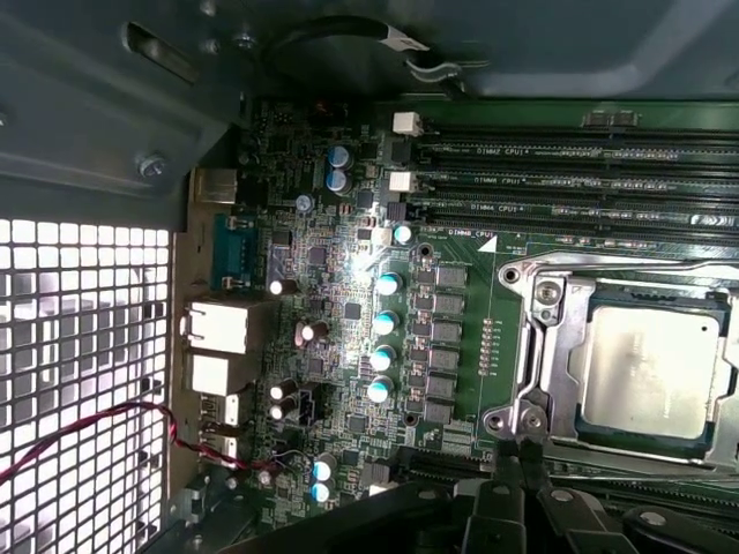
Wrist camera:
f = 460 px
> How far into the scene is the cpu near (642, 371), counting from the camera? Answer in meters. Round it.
0.15 m.
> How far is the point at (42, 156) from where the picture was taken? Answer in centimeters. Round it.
It's roughly 10 cm from the lens.
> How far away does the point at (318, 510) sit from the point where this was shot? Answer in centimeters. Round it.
The depth is 19 cm.
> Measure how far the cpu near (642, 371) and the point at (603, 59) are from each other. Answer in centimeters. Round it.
10 cm or so.
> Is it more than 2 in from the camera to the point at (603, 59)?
yes
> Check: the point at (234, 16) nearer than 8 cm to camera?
no
